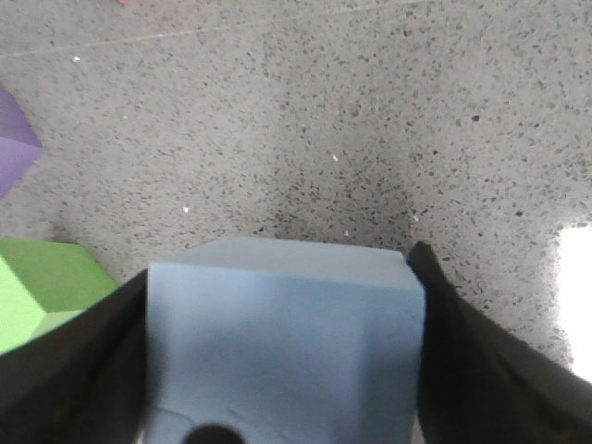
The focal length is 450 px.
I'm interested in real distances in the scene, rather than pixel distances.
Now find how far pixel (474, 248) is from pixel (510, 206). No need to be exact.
2 cm
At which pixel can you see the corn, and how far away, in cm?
I can't see the corn here.
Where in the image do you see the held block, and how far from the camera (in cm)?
(281, 346), 9 cm
